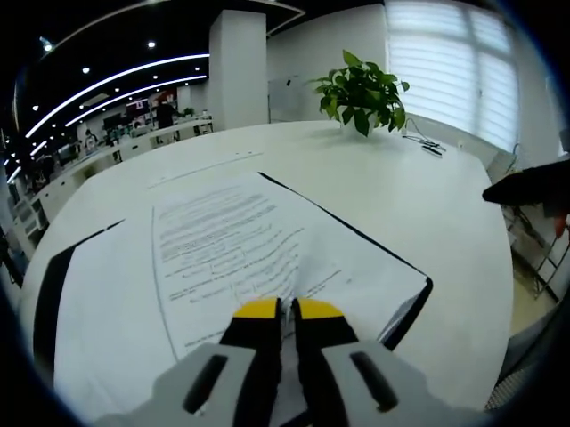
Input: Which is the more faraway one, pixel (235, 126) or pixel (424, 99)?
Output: pixel (235, 126)
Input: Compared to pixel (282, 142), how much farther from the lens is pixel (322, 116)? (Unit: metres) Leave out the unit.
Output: 1.98
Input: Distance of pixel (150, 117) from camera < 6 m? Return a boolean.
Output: True
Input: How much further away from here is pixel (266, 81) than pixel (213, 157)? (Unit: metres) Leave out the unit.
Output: 1.93
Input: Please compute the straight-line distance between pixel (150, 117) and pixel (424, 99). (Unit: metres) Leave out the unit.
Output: 5.43
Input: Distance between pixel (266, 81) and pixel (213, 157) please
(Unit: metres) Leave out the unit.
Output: 2.71
